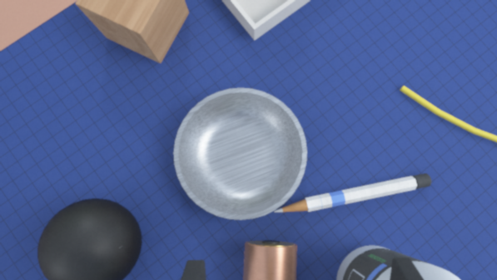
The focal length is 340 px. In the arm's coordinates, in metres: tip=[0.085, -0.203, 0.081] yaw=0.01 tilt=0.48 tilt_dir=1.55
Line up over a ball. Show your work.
Ball: pixel (89, 246)
Spot straight below the gripper: (284, 251)
Gap right in the picture ≈ -0.103 m
Gap up in the picture ≈ 0.006 m
Picture right, in the arm's axes = (cos(yaw), sin(yaw)) = (cos(0.01), sin(0.01)) = (1.000, 0.010)
Picture up, in the arm's axes = (-sin(yaw), cos(yaw)) = (-0.010, 1.000)
Move = gap right × picture right + gap up × picture up = -0.103 × (1.000, 0.010) + 0.006 × (-0.010, 1.000) = (-0.103, 0.005) m
New position = tip + move = (0.085, -0.203) + (-0.103, 0.005) = (-0.018, -0.198) m
Distance to move = √((-0.103)² + 0.005²) = 0.103 m
Lined up to begin with (within 0.02 m)? 0.103 ≥ 0.02, so no
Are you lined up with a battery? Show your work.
Battery: pixel (270, 270)
Spot straight below the gripper: (284, 251)
Gap right in the picture ≈ -0.008 m
Gap up in the picture ≈ -0.011 m
Picture right, in the arm's axes = (cos(yaw), sin(yaw)) = (cos(0.01), sin(0.01)) = (1.000, 0.010)
Picture up, in the arm's axes = (-sin(yaw), cos(yaw)) = (-0.010, 1.000)
Move = gap right × picture right + gap up × picture up = -0.008 × (1.000, 0.010) + (-0.011) × (-0.010, 1.000) = (-0.008, -0.011) m
New position = tip + move = (0.085, -0.203) + (-0.008, -0.011) = (0.077, -0.214) m
Distance to move = √((-0.008)² + (-0.011)²) = 0.014 m
Lined up (within 0.02 m)? 0.014 < 0.02, so yes
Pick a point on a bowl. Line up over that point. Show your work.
Bowl: pixel (239, 154)
Spot straight below the gripper: (284, 251)
Gap right in the picture ≈ -0.027 m
Gap up in the picture ≈ 0.061 m
Picture right, in the arm's axes = (cos(yaw), sin(yaw)) = (cos(0.01), sin(0.01)) = (1.000, 0.010)
Picture up, in the arm's axes = (-sin(yaw), cos(yaw)) = (-0.010, 1.000)
Move = gap right × picture right + gap up × picture up = -0.027 × (1.000, 0.010) + 0.061 × (-0.010, 1.000) = (-0.028, 0.061) m
New position = tip + move = (0.085, -0.203) + (-0.028, 0.061) = (0.057, -0.142) m
Distance to move = √((-0.028)² + 0.061²) = 0.067 m
Lined up to begin with (within 0.02 m)? 0.067 ≥ 0.02, so no
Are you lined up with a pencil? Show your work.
Pencil: pixel (360, 193)
Spot straight below the gripper: (284, 251)
Gap right in the picture ≈ 0.054 m
Gap up in the picture ≈ 0.033 m
Picture right, in the arm's axes = (cos(yaw), sin(yaw)) = (cos(0.01), sin(0.01)) = (1.000, 0.010)
Picture up, in the arm's axes = (-sin(yaw), cos(yaw)) = (-0.010, 1.000)
Move = gap right × picture right + gap up × picture up = 0.054 × (1.000, 0.010) + 0.033 × (-0.010, 1.000) = (0.054, 0.034) m
New position = tip + move = (0.085, -0.203) + (0.054, 0.034) = (0.139, -0.169) m
Distance to move = √(0.054² + 0.034²) = 0.064 m
Lined up (within 0.02 m)? 0.064 ≥ 0.02, so no
